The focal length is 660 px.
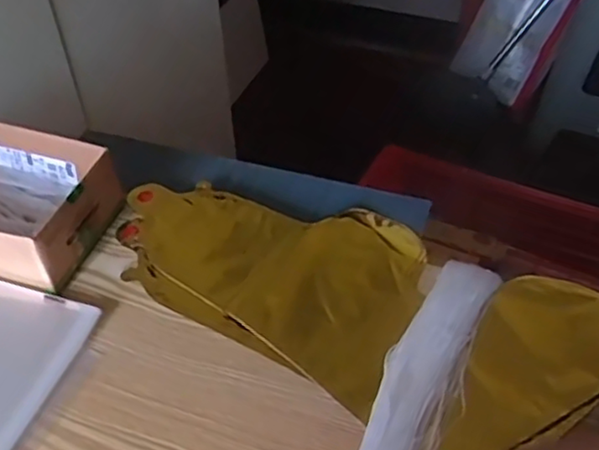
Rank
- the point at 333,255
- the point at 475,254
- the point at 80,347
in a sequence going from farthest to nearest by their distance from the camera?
the point at 475,254, the point at 333,255, the point at 80,347

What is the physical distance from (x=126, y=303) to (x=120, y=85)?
1.113 metres

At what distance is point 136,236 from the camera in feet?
2.026

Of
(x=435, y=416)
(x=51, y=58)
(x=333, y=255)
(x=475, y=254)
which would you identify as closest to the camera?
(x=435, y=416)

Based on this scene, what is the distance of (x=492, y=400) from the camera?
49.8cm

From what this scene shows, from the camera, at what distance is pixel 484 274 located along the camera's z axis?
570 mm

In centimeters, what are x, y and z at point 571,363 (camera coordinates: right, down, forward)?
(21.1, 10.7, 52.1)

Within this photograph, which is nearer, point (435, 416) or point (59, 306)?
point (435, 416)

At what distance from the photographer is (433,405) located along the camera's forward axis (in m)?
0.475

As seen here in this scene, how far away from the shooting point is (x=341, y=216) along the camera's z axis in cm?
65.0

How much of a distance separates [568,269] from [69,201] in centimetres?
92.2

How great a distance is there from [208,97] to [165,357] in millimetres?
1258

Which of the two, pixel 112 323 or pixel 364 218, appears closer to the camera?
pixel 112 323

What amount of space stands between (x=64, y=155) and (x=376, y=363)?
345 mm

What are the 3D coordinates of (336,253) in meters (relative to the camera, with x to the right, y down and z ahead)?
(0.034, 0.026, 0.605)

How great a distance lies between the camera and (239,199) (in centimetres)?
65.5

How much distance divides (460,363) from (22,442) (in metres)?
0.333

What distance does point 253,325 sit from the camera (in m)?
0.544

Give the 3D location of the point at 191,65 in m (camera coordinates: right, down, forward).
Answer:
(-0.271, -0.398, 1.661)

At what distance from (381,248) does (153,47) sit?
111.5 cm

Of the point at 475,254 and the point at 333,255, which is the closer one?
the point at 333,255

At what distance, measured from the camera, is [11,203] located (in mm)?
626

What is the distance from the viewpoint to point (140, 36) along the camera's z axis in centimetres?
151.1
